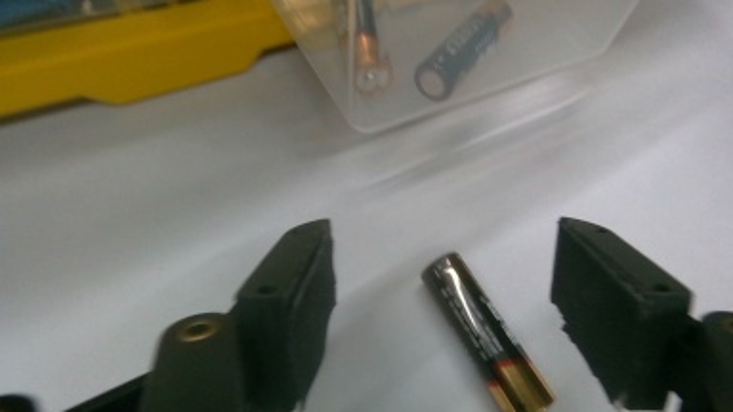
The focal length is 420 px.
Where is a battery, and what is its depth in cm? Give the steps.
Position in the image: (487, 334)
Edges: (468, 350), (504, 328)
Span in pixels = √((504 − 468)² + (350 − 328)²) = 42 px
True span ≈ 1.2 cm
Depth = focal length × true span ÷ span in pixels = 420 × 1.2 ÷ 42 = 12.0 cm
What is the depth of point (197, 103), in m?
0.158
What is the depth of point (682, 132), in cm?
18.7
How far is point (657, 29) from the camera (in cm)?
22.8
